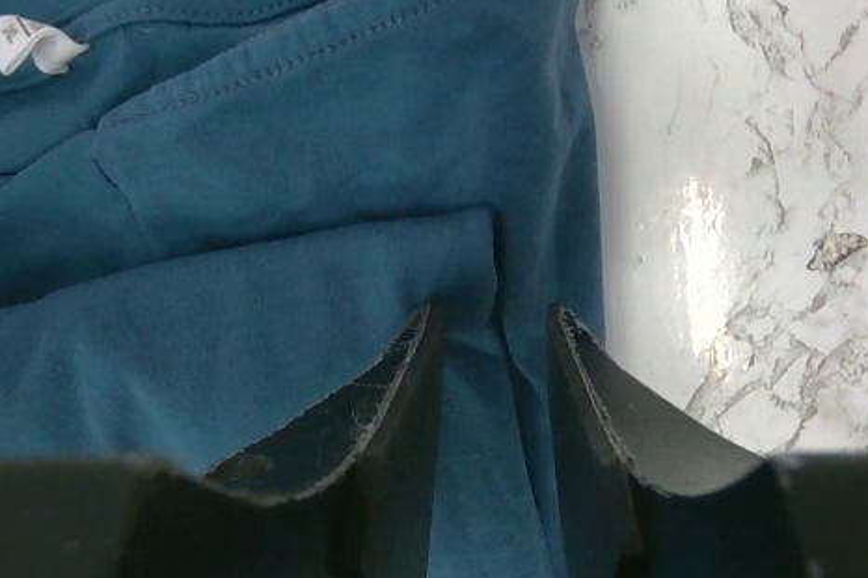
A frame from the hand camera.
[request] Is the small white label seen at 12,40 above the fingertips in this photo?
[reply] Yes.
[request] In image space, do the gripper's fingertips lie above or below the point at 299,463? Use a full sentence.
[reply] In the picture, the gripper's fingertips are above the point at 299,463.
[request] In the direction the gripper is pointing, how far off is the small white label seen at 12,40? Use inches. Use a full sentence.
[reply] Moving straight along its axis, the tool tip reaches the level of the small white label seen at 12,40 after 1.6 inches.
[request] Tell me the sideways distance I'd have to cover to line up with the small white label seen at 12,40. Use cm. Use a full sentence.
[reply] The left/right displacement of the small white label seen at 12,40 relative to the tool tip is 9.6 centimeters left.
